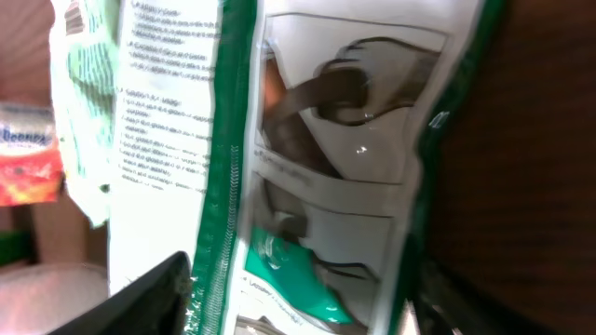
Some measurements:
Query: How far off is the packet at (30, 154) from whoever took this picture?
Result: around 20.1 cm
Query: do i go right to grab the packet at (30, 154)? True or false?
Result: false
